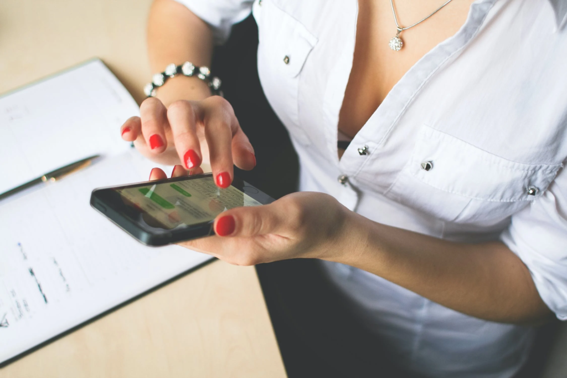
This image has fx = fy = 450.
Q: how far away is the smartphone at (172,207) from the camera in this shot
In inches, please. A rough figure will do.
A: I'd say 11 inches.
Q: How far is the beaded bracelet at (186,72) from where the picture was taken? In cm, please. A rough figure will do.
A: Close to 42 centimeters.
